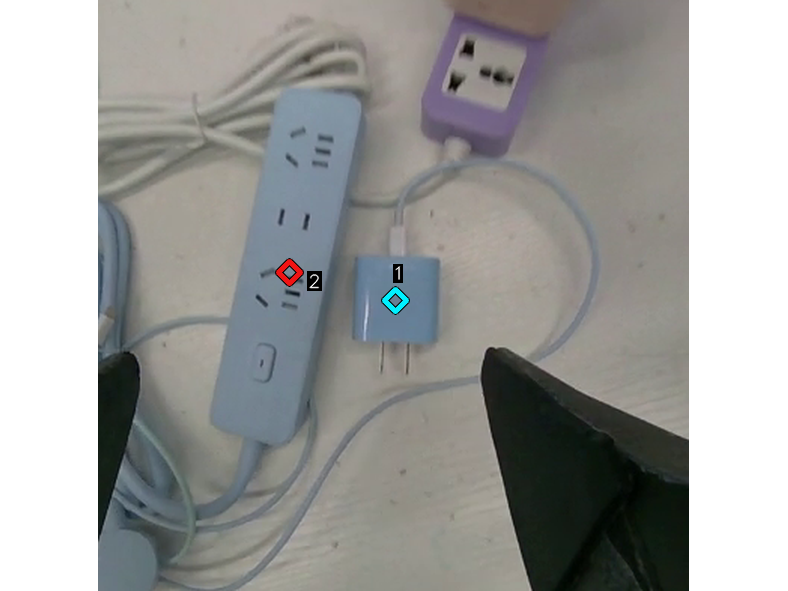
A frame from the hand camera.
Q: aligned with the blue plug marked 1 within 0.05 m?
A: no
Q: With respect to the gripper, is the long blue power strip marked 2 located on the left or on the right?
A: left
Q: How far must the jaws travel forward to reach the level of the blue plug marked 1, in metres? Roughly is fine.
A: 0.09 m
